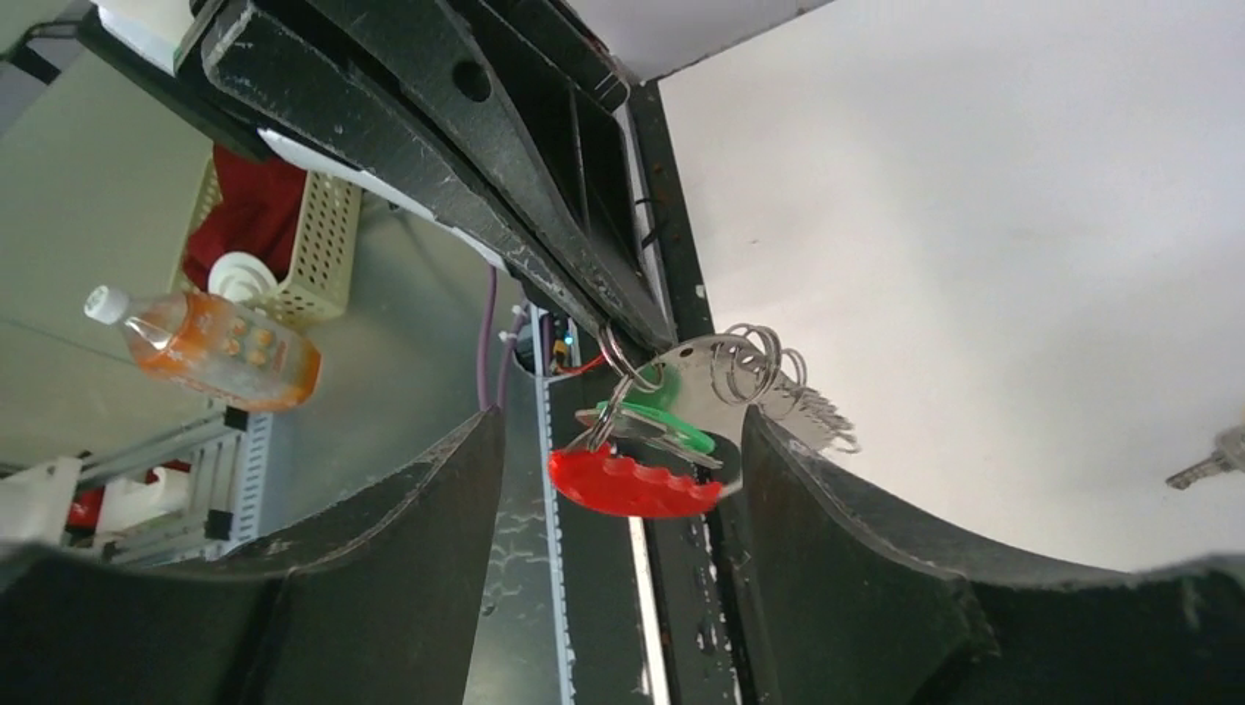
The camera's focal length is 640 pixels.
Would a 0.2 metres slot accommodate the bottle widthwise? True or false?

true

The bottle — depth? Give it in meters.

about 0.57 metres

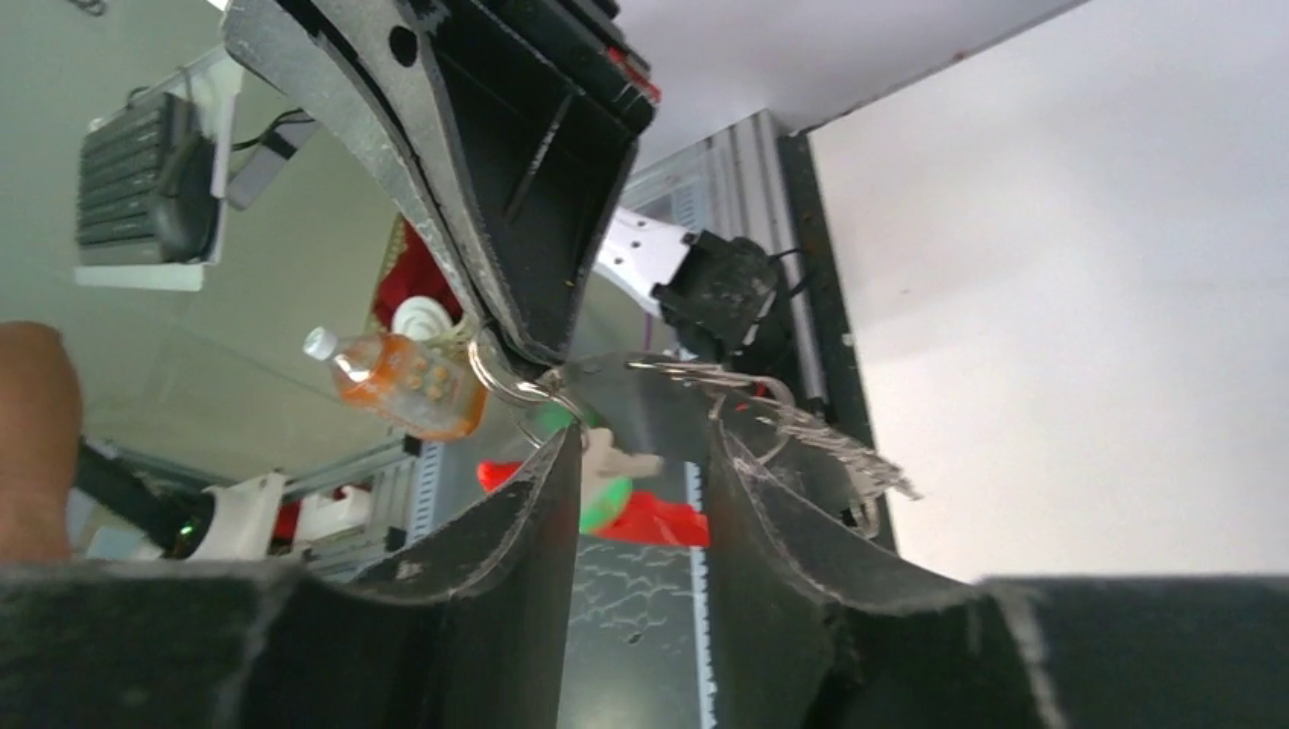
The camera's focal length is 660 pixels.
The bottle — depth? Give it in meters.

about 0.68 metres

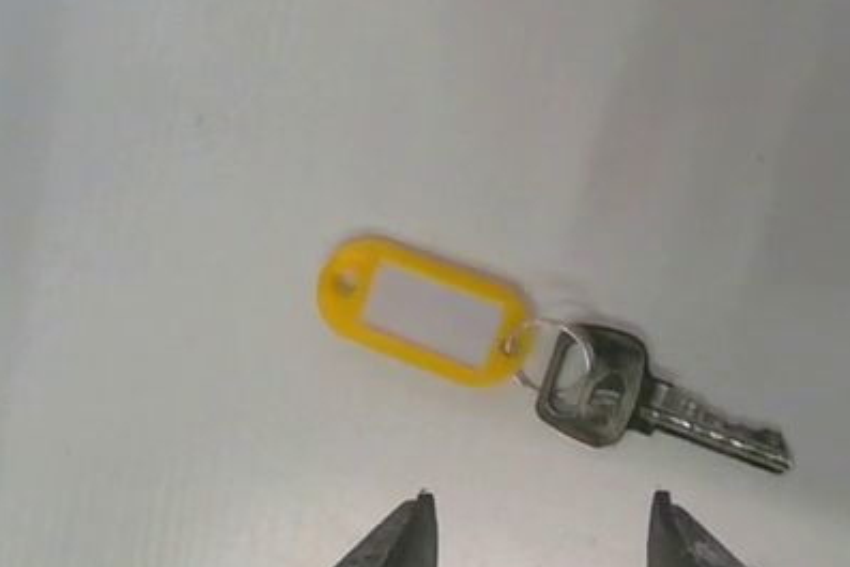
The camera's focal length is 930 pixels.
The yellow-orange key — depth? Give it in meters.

about 0.20 metres

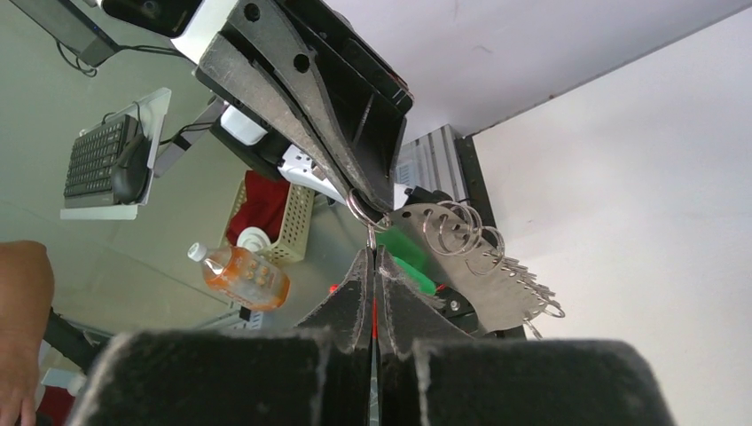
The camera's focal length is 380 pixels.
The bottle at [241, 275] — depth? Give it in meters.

about 0.68 metres

